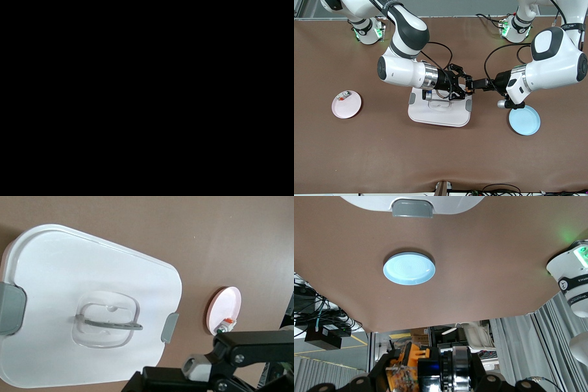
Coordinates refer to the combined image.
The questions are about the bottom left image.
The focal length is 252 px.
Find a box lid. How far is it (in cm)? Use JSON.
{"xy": [84, 267], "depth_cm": 35.5}
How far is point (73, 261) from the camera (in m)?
0.342
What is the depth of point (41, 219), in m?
0.441
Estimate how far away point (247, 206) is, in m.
0.786
